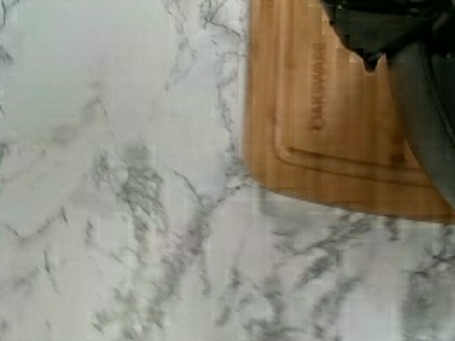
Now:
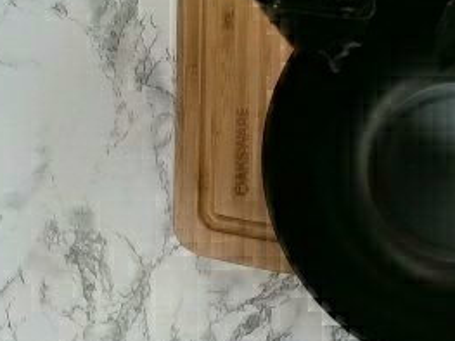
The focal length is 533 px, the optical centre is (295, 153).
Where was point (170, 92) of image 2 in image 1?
[236, 31]
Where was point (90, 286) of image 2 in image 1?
[143, 226]
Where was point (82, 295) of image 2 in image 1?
[133, 235]
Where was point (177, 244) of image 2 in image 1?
[239, 184]
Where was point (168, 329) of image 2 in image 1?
[228, 272]
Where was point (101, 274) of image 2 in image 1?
[155, 213]
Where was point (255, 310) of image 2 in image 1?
[323, 253]
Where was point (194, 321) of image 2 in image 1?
[256, 263]
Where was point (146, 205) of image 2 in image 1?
[207, 143]
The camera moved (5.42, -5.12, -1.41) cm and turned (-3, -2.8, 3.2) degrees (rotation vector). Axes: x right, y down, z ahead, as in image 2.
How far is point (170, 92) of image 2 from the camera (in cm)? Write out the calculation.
Same point in image 1: (236, 31)
Lens distortion: small
With the camera's turn undone = (236, 31) rotated by (3, 2.8, -3.2) degrees = (254, 5)
Disparity in y = 5 - 92 = -87 px
Pixels from centre = 5 - 153 = -148 px
Depth = (focal length * move down - pixels from centre * move ahead) / disparity = (533 * (-5.12) - (-148) * (-1.41)) / (-87) = (-2728.96 - 208.68) / (-87) = -2937.64 / (-87) = 33.8 cm
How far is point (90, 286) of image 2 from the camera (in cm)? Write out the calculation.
Same point in image 1: (143, 226)
Lens distortion: small
With the camera's turn undone = (143, 226) rotated by (3, 2.8, -3.2) degrees = (175, 205)
Disparity in x = 175 - 90 = 85 px
Pixels from centre = 175 - 295 = -120 px
Depth = (focal length * move right - pixels from centre * move ahead) / disparity = (533 * 5.42 - (-120) * (-1.41)) / 85 = (2888.86 - 169.2) / 85 = 2719.66 / 85 = 32.0 cm
